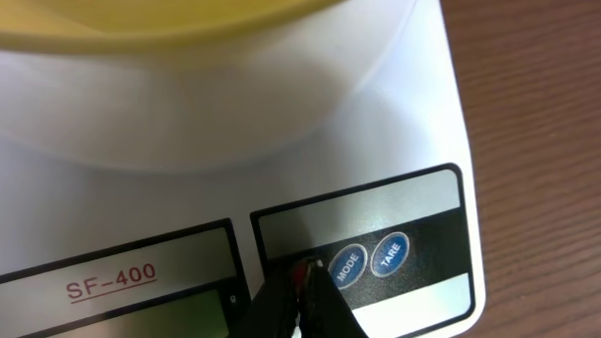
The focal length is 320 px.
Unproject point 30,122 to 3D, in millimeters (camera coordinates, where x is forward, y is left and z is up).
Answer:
(76, 64, 11)

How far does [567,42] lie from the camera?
13.6 cm

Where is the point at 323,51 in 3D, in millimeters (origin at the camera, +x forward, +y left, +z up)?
(82, -6, 30)

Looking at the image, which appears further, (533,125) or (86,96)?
(533,125)

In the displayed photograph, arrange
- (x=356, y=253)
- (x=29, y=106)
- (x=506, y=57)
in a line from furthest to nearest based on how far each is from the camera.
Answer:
(x=506, y=57) > (x=356, y=253) > (x=29, y=106)

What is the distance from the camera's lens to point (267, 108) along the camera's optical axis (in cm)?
8.4

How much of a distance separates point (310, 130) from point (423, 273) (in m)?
0.060

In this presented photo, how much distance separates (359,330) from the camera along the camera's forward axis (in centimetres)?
6.1

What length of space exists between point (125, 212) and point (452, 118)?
0.100 m

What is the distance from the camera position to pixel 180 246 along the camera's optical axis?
0.088 metres

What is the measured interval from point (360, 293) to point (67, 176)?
88mm

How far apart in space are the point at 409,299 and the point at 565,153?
0.317 feet

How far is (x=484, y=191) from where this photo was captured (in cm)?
12.9

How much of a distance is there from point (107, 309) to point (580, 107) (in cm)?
19.0

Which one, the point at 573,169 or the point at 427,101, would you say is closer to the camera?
the point at 427,101

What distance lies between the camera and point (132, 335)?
0.290 ft

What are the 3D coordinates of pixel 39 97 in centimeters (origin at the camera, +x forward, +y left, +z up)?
(7.4, 6.0, 1.6)

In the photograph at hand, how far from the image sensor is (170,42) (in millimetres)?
75

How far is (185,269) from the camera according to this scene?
8.9cm

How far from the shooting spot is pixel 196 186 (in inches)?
3.46

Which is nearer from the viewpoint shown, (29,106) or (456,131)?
(29,106)

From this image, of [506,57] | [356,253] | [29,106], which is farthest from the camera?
[506,57]

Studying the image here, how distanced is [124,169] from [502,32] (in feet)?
0.482
